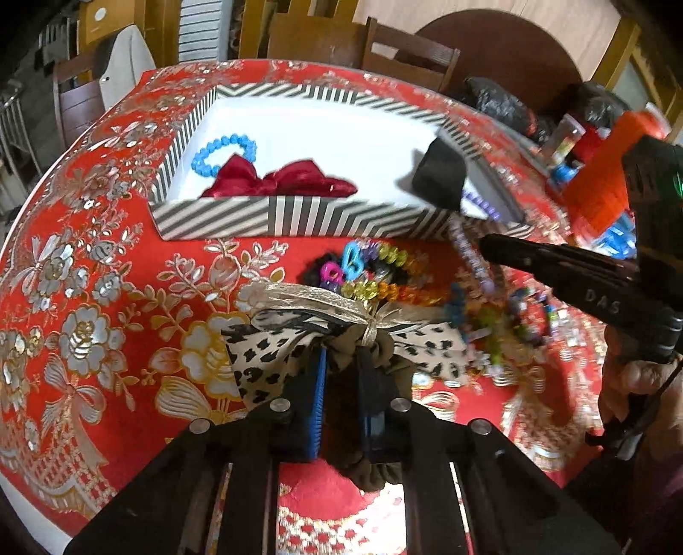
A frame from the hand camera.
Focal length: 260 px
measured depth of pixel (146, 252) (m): 0.145
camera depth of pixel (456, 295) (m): 0.181
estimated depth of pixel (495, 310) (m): 0.190
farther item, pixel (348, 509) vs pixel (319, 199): pixel (319, 199)
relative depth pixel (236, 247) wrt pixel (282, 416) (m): 0.090
